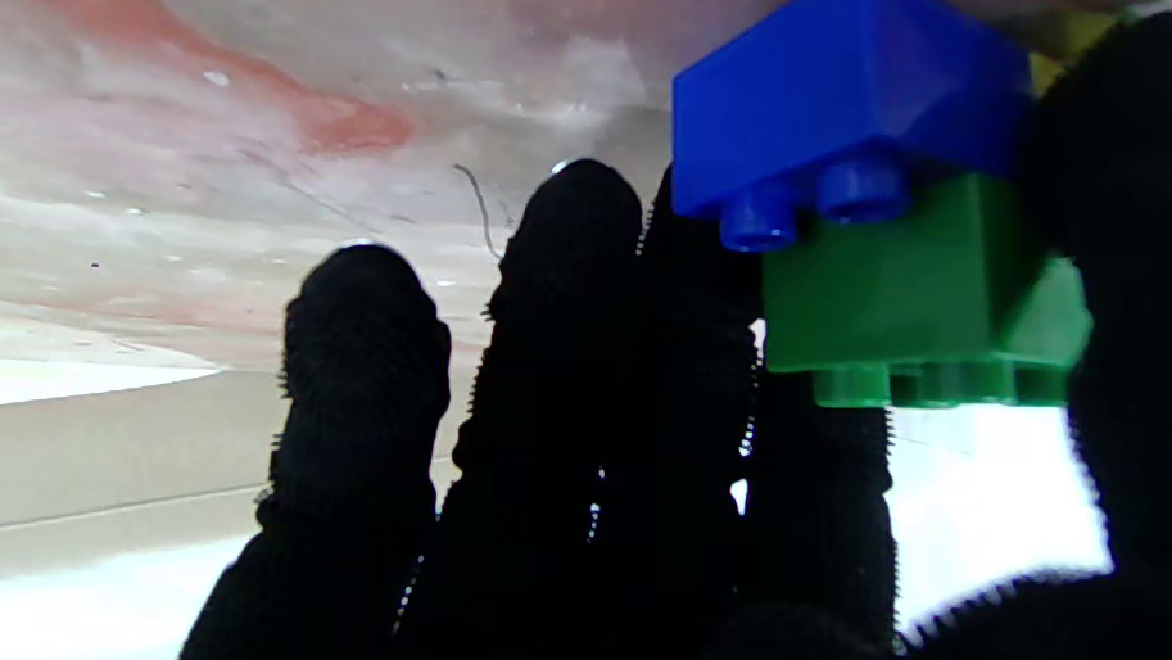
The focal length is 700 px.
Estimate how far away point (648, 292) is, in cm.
10.1
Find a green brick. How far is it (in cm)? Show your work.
Position in the image: (922, 303)
Opposite edges: (924, 189), (927, 406)
Span in pixels = √((927 - 924)² + (406 - 189)²) = 217 px
Real span ≈ 2.4 cm
Distance from the camera = focal length × real span / span in pixels = 700 × 2.4 / 217 = 7.7 cm
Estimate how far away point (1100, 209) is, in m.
0.07
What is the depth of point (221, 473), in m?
0.38
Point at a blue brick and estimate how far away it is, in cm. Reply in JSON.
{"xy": [859, 98], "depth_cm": 6.8}
